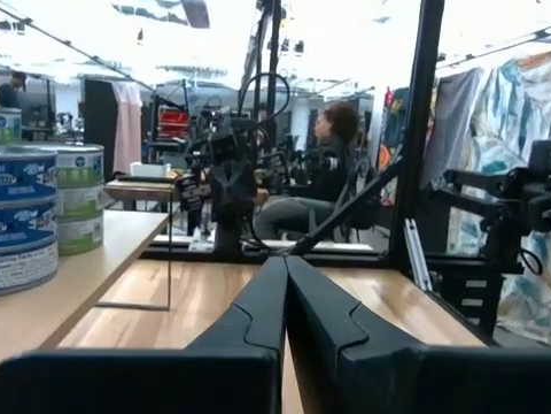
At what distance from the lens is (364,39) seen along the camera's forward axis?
4734 mm

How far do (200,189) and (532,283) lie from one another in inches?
108.19

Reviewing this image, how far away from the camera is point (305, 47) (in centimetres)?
465.8

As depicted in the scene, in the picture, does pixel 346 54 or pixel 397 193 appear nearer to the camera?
pixel 397 193

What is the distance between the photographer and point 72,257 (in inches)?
12.72

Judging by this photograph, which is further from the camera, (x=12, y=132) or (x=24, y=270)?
(x=12, y=132)

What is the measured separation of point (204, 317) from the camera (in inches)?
21.13

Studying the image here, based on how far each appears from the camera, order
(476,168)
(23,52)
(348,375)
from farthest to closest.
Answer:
(23,52), (476,168), (348,375)

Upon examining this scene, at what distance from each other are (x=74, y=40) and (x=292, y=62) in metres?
2.680

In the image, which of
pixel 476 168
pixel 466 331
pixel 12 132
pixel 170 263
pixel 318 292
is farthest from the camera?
pixel 476 168

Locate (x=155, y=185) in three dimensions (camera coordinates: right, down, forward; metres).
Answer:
(-0.628, -0.111, 1.910)

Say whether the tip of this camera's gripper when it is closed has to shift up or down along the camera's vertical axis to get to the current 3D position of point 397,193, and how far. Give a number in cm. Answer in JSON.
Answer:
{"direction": "up", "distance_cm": 4.7}

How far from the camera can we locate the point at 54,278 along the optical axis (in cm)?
27.6

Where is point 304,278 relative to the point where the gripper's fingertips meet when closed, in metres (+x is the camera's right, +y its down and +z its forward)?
(0.003, -0.003, -0.022)

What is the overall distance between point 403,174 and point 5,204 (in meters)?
0.699

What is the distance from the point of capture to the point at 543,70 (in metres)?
2.645

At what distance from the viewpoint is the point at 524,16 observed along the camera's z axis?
300.2cm

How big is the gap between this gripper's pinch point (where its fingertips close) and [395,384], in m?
0.068

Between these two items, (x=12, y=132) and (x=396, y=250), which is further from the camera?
(x=396, y=250)

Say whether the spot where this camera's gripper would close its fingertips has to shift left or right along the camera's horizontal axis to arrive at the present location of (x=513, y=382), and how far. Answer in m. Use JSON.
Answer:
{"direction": "right", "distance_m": 0.020}

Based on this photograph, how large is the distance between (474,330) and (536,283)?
247.6 cm

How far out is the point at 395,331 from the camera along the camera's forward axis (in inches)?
2.53

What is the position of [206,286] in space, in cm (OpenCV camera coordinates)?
(-12.2, 14.0, 64.4)

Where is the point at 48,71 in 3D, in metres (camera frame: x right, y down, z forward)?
(-2.809, -1.672, 4.426)

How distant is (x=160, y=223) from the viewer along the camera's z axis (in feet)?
1.543

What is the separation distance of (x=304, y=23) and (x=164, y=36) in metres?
1.722

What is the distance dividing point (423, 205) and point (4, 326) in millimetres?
762
